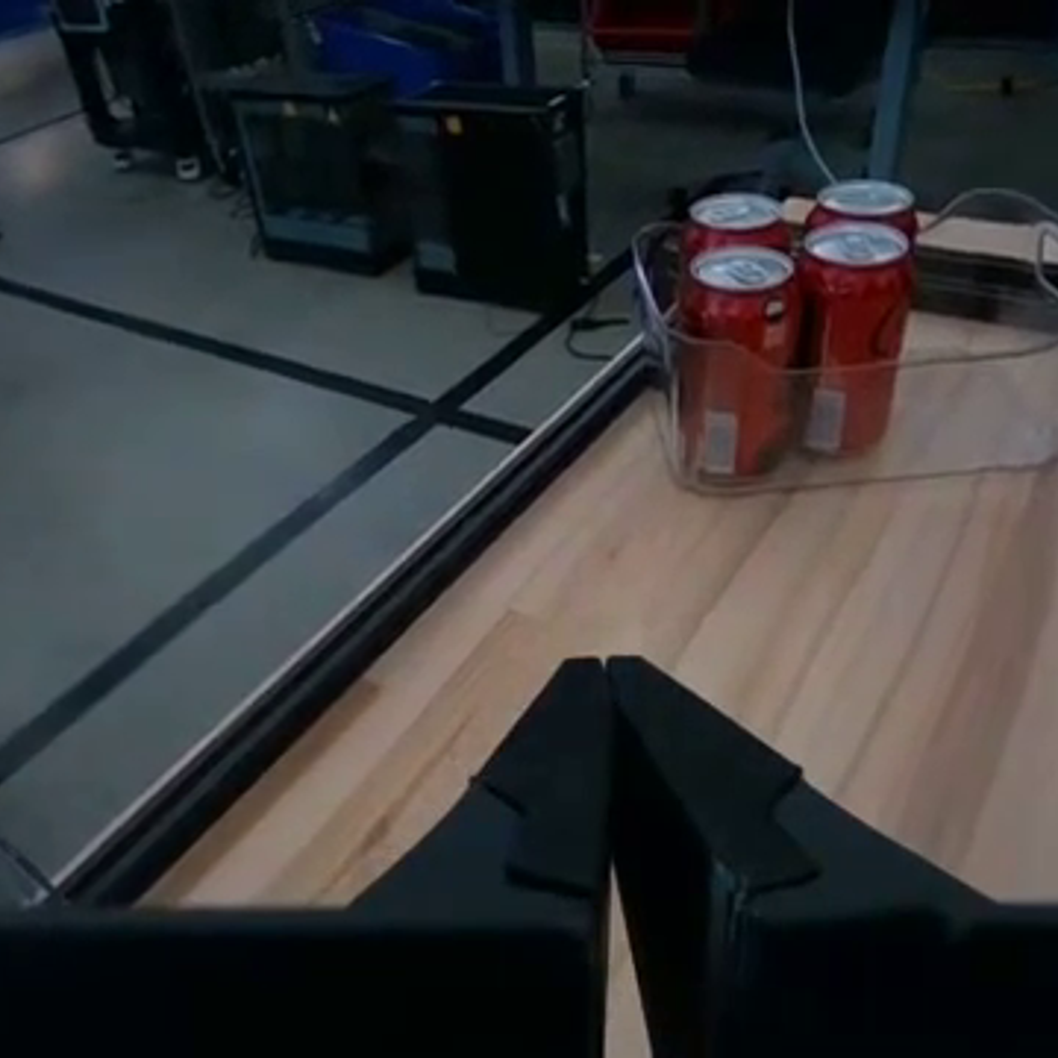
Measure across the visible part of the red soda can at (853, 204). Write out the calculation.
True size ≈ 5.6 cm
Endpoints: (817, 200), (916, 212)
Size in the image = √((916 − 817)² + (212 − 200)²) = 100 px
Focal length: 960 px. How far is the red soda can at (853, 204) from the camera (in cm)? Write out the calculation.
Distance from the camera = focal length × true size ÷ size in the image = 960 × 5.6 ÷ 100 = 53.8 cm
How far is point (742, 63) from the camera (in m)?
2.83
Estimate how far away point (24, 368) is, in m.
2.75
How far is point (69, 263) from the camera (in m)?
3.36
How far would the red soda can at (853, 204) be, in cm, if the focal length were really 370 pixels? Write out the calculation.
Distance from the camera = focal length × true size ÷ size in the image = 370 × 5.6 ÷ 100 = 20.7 cm
